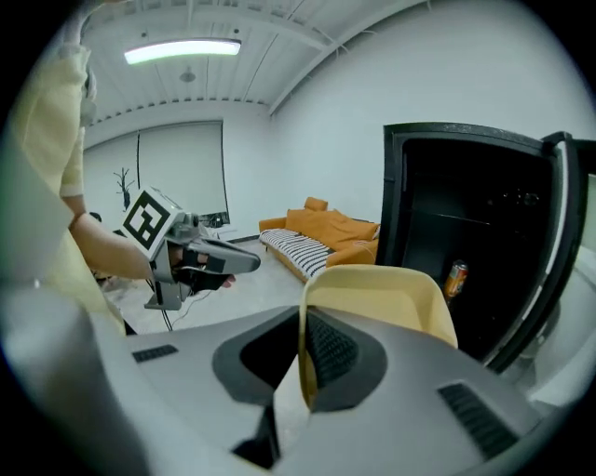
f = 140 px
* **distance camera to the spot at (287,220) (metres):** 2.16
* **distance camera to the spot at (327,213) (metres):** 1.51
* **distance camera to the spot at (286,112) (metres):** 2.05
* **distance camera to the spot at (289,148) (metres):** 2.13
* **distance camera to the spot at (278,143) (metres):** 2.38
